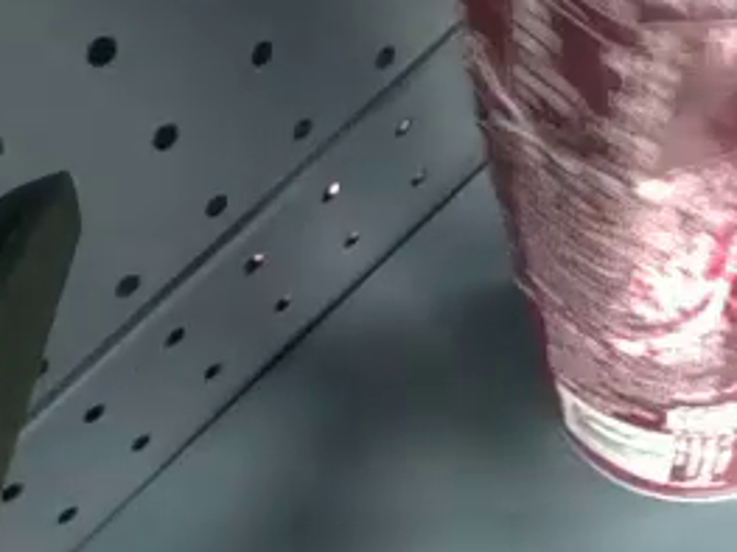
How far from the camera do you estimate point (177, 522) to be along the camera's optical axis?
0.224 m

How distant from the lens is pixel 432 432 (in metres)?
0.223

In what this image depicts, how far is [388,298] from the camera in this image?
242 mm

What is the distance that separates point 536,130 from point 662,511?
0.130 meters

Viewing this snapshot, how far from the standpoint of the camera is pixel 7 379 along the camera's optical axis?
0.337 ft

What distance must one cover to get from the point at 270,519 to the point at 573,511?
2.74 inches

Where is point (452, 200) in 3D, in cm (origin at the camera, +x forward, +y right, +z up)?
(25.4, 2.3, 2.1)

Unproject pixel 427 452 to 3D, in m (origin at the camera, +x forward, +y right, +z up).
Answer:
(0.221, 0.014, -0.041)

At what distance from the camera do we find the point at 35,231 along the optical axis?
0.361ft

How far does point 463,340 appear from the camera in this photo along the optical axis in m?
0.233

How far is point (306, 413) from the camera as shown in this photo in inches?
9.07

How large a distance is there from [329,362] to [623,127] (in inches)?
5.81

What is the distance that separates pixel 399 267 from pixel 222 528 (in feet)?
0.260

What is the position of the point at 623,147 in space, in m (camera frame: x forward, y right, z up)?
(0.100, 0.028, 0.014)

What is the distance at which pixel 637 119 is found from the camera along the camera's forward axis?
0.313ft

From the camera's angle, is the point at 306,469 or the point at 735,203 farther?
the point at 306,469

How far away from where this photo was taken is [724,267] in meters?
0.119

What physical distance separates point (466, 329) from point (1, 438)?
14.8cm
